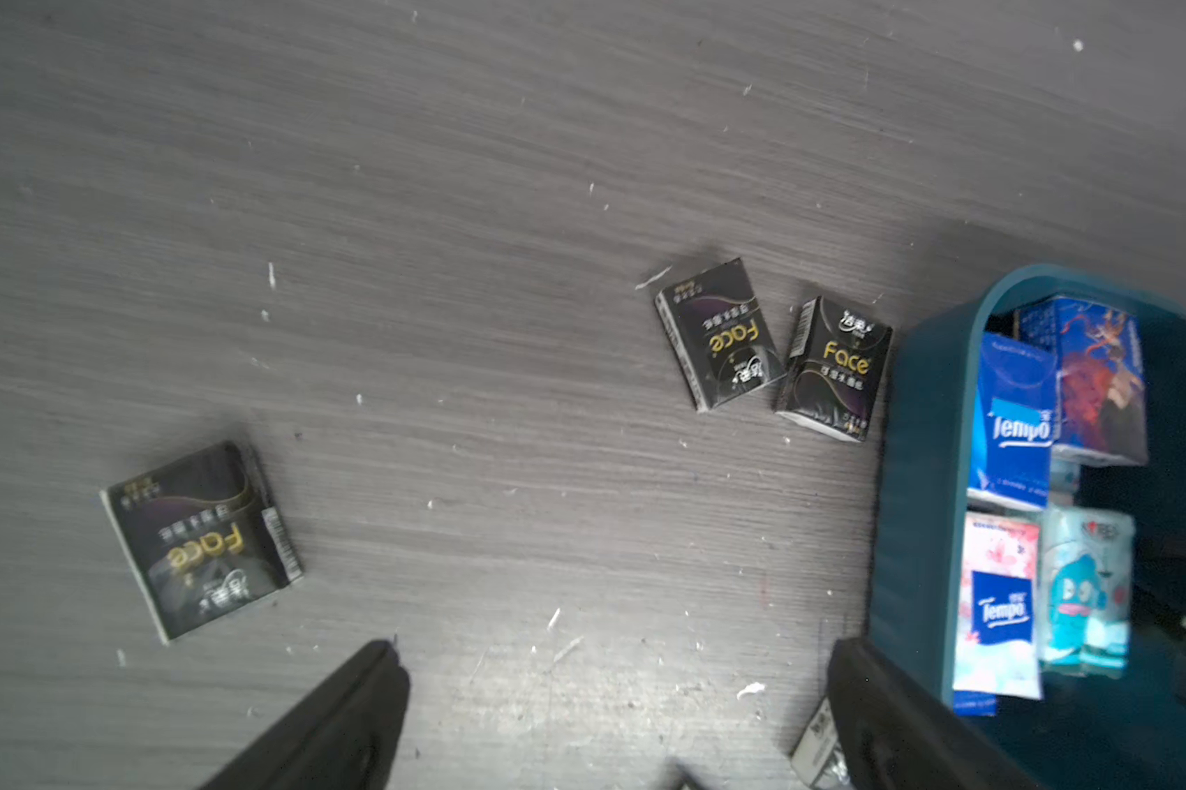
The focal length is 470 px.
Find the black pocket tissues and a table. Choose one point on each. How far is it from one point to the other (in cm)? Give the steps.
Black pocket tissues: at (720, 337), depth ≈ 23.7 cm
Table: at (433, 217), depth ≈ 23.7 cm
Difference across the image ≈ 15.6 cm
Depth difference = 23.7 - 23.7 = 0.0 cm
Distance = √(difference across the image² + depth difference²) = √(15.6² + 0.0²) = 15.6 cm
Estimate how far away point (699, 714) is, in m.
0.243
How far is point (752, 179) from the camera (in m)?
0.273
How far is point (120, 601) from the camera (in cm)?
20.1
